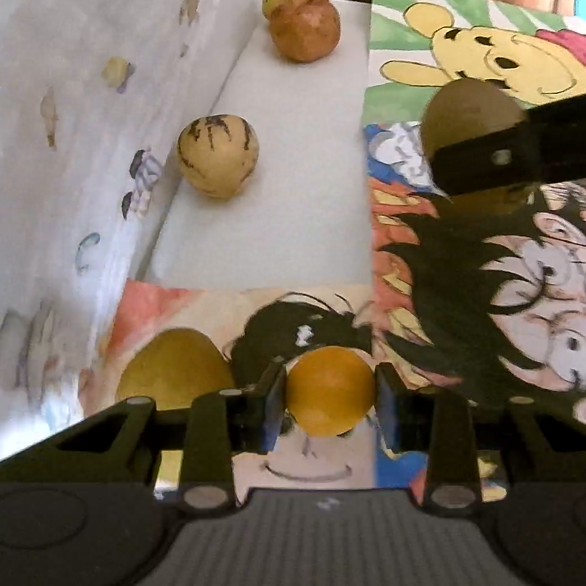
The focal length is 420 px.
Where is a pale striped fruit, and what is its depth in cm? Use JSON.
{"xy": [218, 155], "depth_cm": 23.7}
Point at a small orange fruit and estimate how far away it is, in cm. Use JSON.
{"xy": [329, 392], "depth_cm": 13.2}
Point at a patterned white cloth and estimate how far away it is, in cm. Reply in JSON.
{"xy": [13, 133], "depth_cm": 9.6}
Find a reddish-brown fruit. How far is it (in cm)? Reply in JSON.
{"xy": [305, 29], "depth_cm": 31.6}
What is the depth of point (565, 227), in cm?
23.6
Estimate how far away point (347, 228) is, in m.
0.246
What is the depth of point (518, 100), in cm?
30.0
